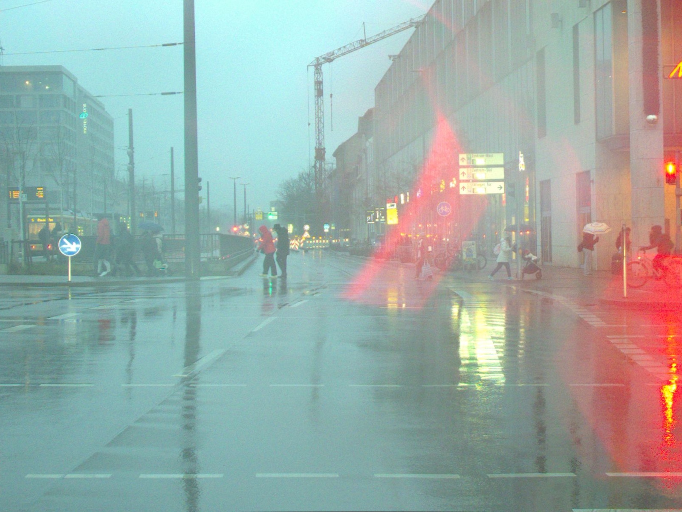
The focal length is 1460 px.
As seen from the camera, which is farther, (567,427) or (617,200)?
(567,427)

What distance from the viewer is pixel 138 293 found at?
4038cm

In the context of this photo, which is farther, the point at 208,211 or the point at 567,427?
the point at 567,427

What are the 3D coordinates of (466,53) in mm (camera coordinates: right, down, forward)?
(4912, -7827, 56929)

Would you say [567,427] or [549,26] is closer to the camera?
[567,427]

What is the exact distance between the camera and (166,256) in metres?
45.7

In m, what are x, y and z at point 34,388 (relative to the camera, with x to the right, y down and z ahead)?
(-8.31, 3.57, 39.71)

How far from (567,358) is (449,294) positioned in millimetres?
5259

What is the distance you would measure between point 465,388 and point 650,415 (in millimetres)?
12712

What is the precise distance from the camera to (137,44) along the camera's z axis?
131ft

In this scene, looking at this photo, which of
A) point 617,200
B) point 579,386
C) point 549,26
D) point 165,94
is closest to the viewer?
point 165,94

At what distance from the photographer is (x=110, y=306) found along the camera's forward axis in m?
40.3

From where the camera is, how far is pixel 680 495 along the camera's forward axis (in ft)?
27.1

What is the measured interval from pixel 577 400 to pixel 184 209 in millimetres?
21932

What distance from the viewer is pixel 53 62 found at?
39523 millimetres

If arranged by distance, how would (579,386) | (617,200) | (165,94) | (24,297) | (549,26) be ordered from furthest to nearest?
(549,26)
(579,386)
(617,200)
(165,94)
(24,297)

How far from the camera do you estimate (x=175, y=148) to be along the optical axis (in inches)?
1585

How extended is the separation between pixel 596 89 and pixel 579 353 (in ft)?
33.5

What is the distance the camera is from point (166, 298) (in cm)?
4629

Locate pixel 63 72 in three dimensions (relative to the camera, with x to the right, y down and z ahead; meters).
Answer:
(-7.55, -4.96, 39.85)

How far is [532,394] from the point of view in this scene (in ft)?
187

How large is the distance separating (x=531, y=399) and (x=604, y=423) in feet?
9.71

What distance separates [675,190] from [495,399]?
14.7m
